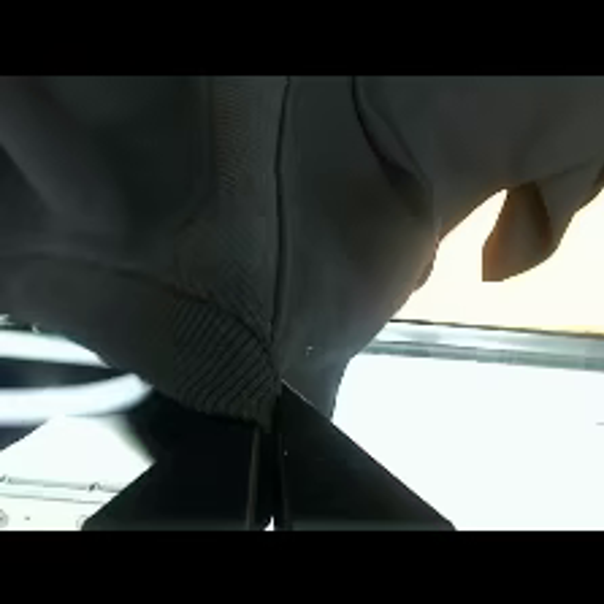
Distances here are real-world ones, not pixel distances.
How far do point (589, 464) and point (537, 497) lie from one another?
4.6 cm

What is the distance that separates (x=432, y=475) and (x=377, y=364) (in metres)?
0.10

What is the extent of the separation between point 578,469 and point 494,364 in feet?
0.37

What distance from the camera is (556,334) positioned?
0.46 meters

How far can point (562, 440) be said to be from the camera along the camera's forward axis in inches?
19.06

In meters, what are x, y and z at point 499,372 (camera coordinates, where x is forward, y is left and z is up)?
(0.468, -0.146, -0.052)

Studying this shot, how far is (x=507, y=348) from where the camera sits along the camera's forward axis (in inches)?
18.13

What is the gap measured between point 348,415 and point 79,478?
0.21 m

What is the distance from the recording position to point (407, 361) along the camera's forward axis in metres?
0.47

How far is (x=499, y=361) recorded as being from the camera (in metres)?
0.46

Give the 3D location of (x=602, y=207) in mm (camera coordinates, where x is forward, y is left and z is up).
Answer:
(417, -192, 60)

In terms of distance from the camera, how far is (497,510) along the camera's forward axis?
49.7cm

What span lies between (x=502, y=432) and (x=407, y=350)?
0.334 ft

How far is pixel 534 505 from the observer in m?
0.50

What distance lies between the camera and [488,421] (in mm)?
481

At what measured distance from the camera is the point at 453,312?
1.479 feet

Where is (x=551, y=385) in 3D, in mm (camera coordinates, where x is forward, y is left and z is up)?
(470, -184, -62)

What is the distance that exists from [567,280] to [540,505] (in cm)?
18.5
